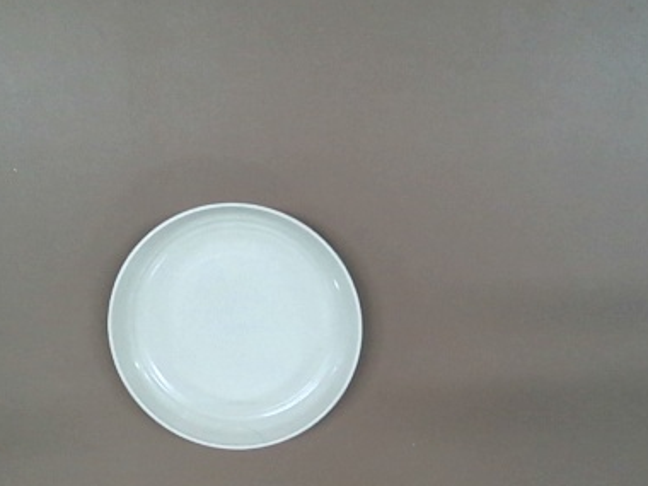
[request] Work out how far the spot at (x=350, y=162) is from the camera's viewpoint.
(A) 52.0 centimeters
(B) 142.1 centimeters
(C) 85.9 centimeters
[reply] (A) 52.0 centimeters
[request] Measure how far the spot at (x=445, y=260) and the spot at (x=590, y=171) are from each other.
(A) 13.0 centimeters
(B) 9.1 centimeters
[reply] (A) 13.0 centimeters
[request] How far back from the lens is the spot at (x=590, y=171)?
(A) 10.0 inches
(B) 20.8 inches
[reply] (B) 20.8 inches
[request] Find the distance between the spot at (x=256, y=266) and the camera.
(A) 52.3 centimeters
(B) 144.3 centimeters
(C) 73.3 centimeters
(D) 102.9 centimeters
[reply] (A) 52.3 centimeters
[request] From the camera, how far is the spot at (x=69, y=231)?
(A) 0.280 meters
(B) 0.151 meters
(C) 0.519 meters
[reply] (C) 0.519 meters
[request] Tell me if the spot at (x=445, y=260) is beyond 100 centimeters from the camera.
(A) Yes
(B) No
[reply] (B) No
